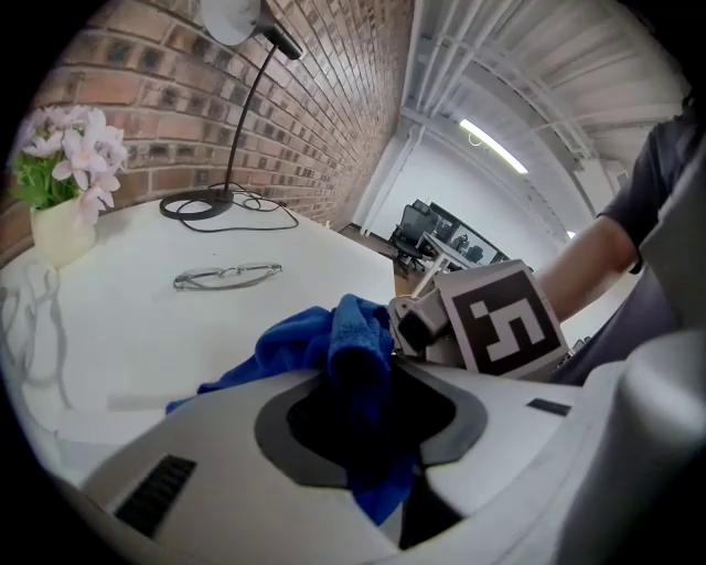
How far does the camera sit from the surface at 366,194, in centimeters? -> 322.9 centimeters
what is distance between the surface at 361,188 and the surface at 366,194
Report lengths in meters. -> 0.566 meters
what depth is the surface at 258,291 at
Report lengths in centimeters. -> 19.7 centimeters
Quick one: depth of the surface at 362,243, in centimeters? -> 301.1 centimeters
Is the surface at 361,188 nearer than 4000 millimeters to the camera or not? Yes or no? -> yes
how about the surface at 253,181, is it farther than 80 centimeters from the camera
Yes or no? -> no
